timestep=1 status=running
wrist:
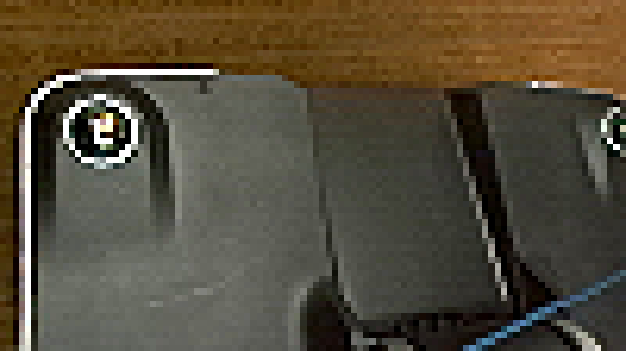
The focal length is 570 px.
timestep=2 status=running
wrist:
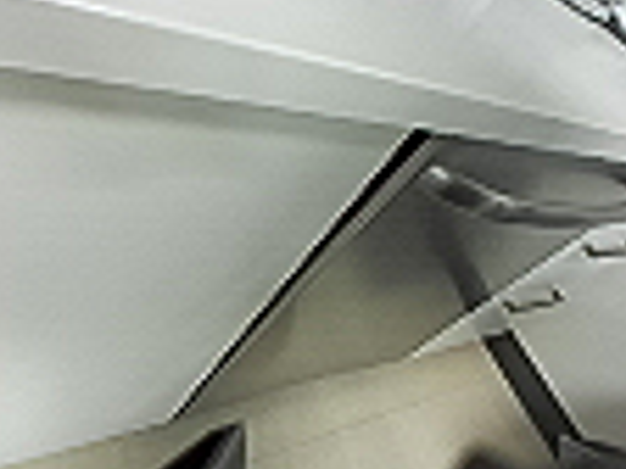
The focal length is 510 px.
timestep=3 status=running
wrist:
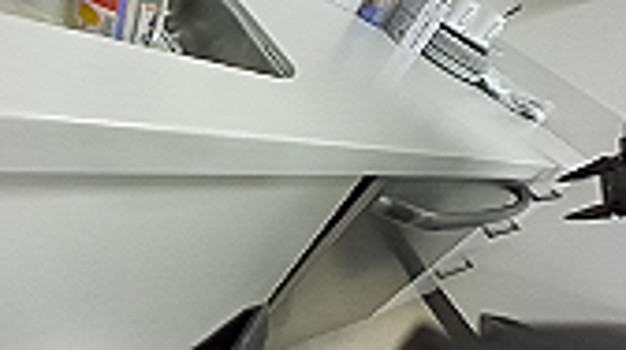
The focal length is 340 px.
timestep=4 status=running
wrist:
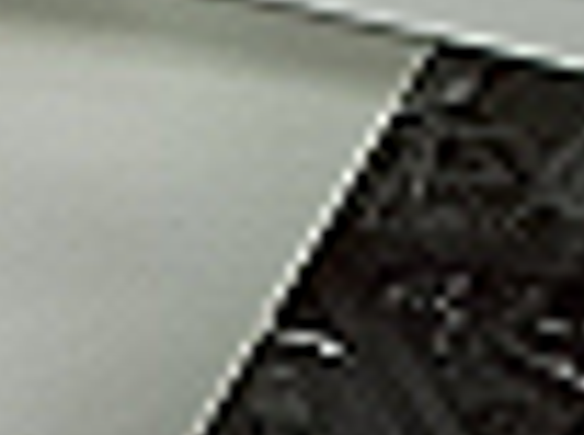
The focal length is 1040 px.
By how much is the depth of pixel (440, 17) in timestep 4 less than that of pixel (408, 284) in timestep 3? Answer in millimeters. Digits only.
707
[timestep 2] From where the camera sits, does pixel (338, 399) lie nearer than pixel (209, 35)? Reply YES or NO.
NO
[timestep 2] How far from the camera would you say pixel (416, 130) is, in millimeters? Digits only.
449
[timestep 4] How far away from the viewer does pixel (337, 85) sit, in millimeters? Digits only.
472
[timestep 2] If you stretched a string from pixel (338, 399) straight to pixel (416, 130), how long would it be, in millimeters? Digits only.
954
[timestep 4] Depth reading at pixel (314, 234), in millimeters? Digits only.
570
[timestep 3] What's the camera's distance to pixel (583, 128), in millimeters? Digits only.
1144
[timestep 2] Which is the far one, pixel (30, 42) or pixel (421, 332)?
pixel (421, 332)
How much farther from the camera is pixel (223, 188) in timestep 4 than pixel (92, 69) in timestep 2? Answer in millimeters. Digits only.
267
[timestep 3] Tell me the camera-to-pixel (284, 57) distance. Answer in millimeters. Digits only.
419
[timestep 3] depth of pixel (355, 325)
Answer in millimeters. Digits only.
1306
